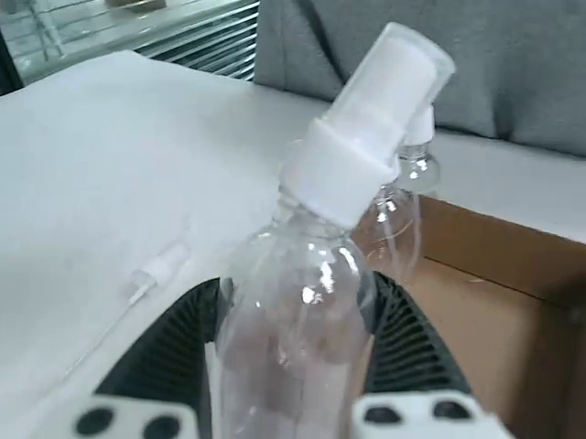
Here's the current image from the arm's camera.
### Based on this photo, what's the distance between the spot at (17, 276) and the held bottle @ (297, 302)?
29.8 cm.

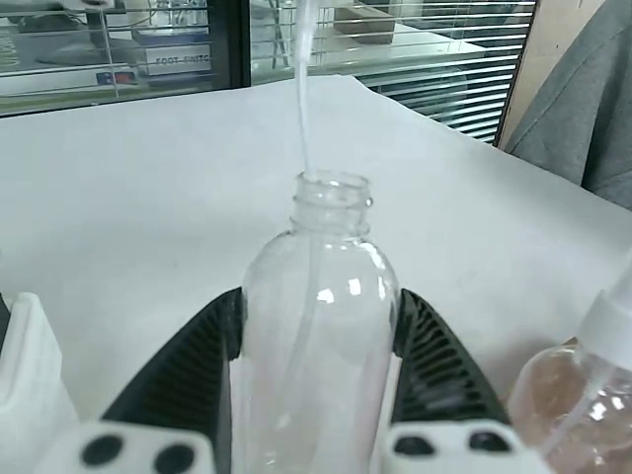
### Based on this photo, what's the distance between the spot at (167, 151) and the uncapped bottle @ (316, 307)?
39.3 cm.

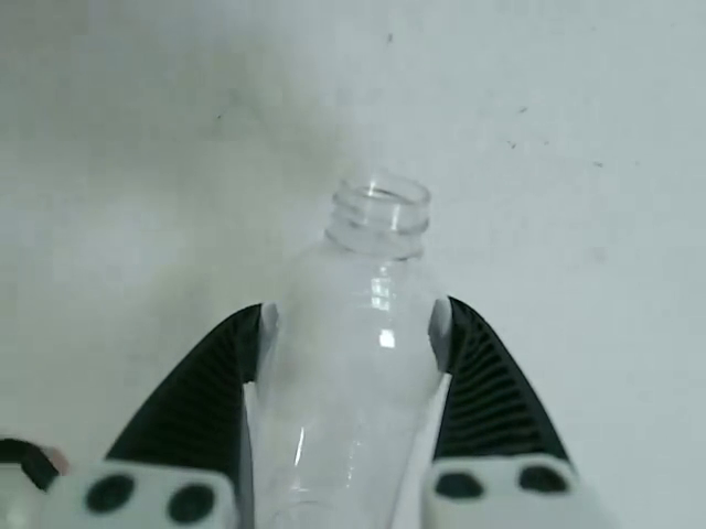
### Based on this photo, what's the distance between the spot at (209, 322) and the spot at (588, 431)?
15.0 cm.

